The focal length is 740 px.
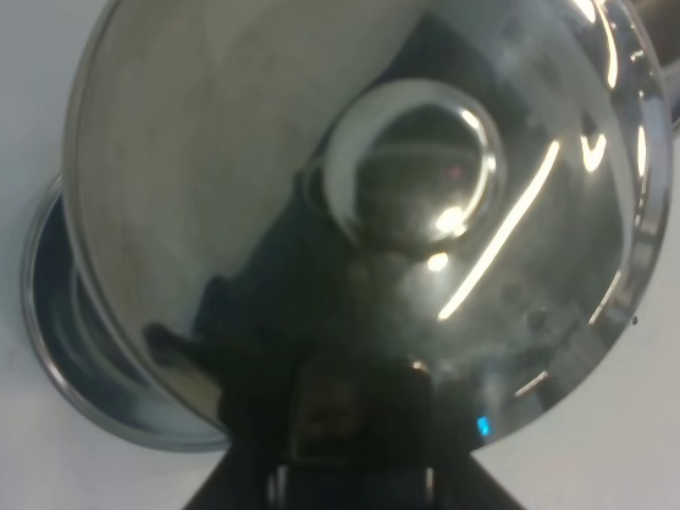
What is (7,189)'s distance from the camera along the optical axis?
8.77 inches

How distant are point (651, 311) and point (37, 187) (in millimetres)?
196

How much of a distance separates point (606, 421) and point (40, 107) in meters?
0.202

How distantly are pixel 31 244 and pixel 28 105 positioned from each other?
42 millimetres

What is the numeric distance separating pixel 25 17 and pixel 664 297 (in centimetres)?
21.8

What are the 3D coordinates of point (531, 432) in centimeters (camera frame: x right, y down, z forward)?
(6.1, 5.6, 24.0)

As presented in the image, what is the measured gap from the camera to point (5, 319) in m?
0.223

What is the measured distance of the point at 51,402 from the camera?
225 mm

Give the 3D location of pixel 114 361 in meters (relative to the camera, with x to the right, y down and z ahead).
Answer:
(-0.068, 0.032, 0.224)

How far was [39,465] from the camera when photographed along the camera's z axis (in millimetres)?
225

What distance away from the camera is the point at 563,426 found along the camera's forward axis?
9.49 inches

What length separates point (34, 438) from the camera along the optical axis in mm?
224

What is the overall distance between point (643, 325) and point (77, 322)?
177 millimetres

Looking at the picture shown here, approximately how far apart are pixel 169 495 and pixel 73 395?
0.042 meters

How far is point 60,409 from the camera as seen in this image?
22.5cm

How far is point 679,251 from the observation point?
0.244 metres

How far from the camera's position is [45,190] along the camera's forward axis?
8.80 inches

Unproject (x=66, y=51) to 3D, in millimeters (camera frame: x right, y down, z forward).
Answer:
(-83, -62, 224)
